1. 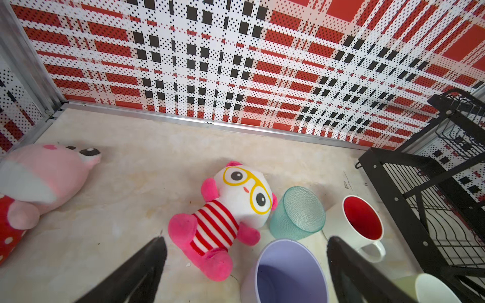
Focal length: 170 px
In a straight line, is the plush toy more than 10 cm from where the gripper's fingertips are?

Yes.

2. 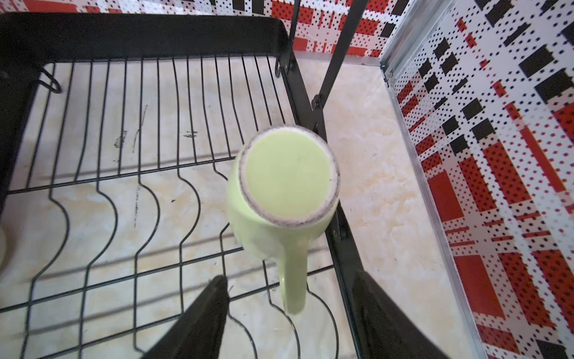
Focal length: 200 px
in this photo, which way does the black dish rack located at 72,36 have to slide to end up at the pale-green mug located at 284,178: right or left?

right

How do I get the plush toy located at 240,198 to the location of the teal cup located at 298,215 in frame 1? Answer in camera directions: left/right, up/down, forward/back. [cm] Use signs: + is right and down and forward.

9.6, 2.2, -1.4

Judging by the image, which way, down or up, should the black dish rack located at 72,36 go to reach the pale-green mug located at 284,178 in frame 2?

down

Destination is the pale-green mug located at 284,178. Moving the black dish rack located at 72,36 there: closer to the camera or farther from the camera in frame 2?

closer

